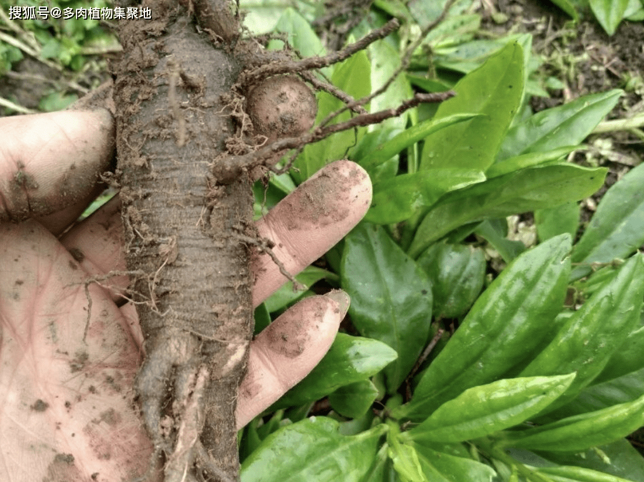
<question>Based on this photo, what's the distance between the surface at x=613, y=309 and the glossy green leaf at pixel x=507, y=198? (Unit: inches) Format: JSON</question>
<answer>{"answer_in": 2.2}</answer>
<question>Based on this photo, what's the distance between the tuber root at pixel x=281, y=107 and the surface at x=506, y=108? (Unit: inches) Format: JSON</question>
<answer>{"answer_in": 3.0}</answer>
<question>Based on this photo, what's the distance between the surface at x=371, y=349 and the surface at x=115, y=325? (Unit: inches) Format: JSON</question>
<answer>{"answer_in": 3.4}</answer>
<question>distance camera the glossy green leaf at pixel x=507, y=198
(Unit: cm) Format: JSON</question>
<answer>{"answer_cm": 27.7}</answer>
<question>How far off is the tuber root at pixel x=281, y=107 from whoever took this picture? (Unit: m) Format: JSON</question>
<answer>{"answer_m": 0.241}</answer>
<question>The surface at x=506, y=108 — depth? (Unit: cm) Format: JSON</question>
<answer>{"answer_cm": 26.1}</answer>
